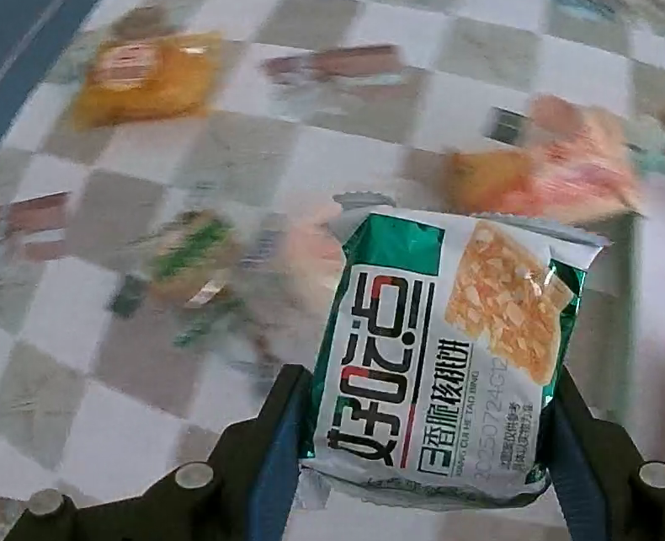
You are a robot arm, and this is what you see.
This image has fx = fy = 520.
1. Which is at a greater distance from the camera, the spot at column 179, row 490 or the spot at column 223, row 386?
The spot at column 223, row 386, I'd say.
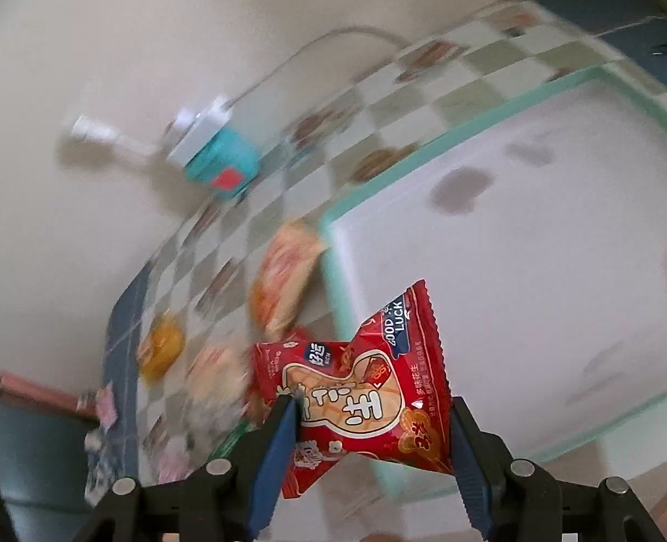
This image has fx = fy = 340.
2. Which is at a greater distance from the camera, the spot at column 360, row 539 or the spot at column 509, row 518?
The spot at column 360, row 539, I'd say.
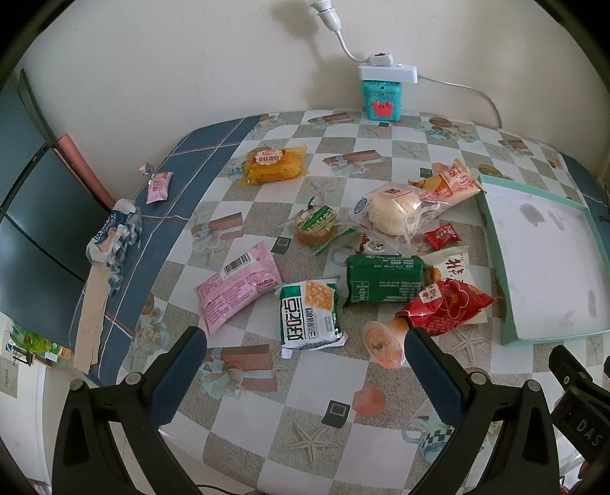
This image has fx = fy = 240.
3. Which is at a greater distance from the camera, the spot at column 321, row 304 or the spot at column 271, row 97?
The spot at column 271, row 97, I'd say.
